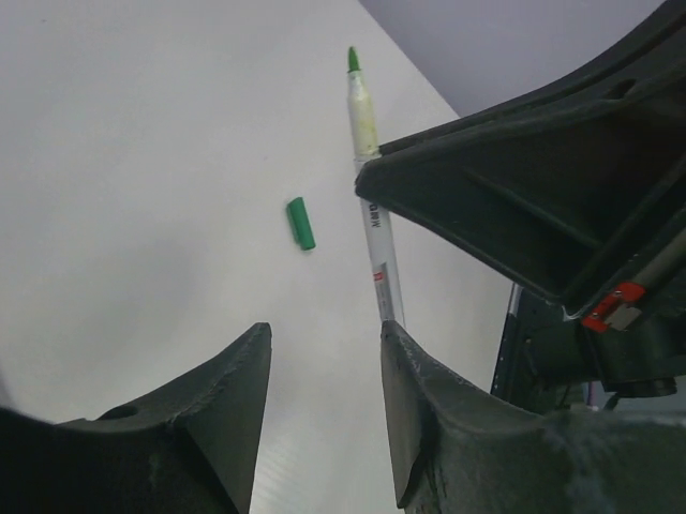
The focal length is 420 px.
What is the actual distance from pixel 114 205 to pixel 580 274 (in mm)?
251

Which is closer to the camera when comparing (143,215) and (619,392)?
(143,215)

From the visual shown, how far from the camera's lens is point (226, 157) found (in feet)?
1.024

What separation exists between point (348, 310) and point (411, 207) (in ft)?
0.641

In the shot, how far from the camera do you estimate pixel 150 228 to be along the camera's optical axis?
260mm

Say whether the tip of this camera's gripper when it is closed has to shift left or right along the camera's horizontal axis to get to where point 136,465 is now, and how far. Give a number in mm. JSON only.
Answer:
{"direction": "left", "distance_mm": 19}

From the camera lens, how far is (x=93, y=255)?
23.6 cm

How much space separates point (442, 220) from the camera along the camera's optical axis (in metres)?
0.147

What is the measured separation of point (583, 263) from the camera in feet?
0.438

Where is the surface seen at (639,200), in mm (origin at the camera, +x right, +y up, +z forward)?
(84, 17, 119)

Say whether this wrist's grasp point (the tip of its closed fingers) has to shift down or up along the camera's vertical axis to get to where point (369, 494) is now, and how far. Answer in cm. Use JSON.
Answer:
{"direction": "down", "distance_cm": 13.7}

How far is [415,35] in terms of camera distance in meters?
0.545

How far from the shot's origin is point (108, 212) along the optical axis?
248mm

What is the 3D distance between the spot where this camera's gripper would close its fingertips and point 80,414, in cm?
14.9

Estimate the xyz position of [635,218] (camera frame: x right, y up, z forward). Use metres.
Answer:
(0.083, 0.012, 0.119)

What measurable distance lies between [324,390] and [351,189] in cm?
18.1

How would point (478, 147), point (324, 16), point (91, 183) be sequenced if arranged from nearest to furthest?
point (478, 147) < point (91, 183) < point (324, 16)

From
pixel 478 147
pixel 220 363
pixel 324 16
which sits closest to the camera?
pixel 220 363

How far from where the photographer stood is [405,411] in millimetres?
99

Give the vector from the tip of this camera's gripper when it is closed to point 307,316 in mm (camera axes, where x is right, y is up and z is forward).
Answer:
(-22, -16, 159)

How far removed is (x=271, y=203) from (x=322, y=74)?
170 mm

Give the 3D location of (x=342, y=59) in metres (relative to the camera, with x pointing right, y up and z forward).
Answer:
(-0.006, 0.215, 0.442)

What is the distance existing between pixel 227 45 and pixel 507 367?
15.78 inches

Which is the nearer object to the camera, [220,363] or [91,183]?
[220,363]

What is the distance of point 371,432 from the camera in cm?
30.6

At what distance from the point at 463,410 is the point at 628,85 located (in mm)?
99

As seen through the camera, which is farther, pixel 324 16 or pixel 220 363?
pixel 324 16
